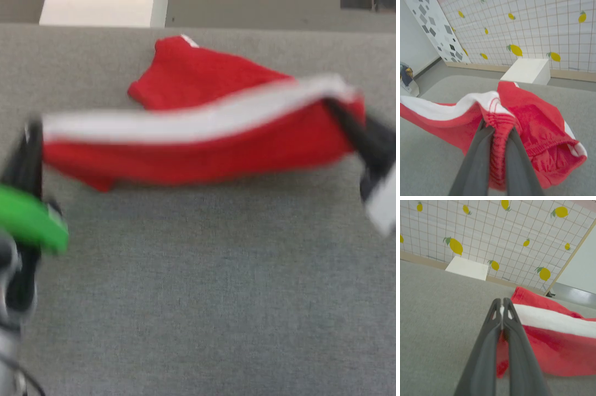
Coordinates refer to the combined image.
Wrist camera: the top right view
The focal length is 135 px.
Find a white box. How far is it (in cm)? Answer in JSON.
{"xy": [527, 71], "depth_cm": 79.5}
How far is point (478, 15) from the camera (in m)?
0.873
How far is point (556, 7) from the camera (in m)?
0.600
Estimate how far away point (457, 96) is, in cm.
46.9
